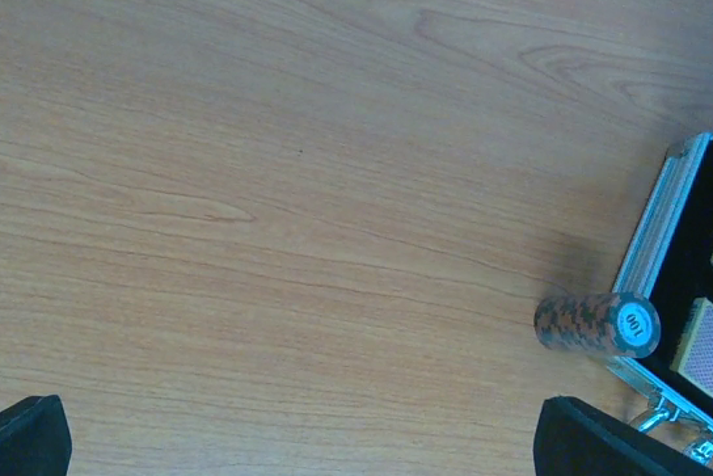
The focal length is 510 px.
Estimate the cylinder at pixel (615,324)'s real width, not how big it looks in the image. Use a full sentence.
The breadth of the cylinder at pixel (615,324) is about 0.037 m.
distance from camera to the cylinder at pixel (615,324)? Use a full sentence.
The estimated depth of the cylinder at pixel (615,324) from the camera is 0.306 m.
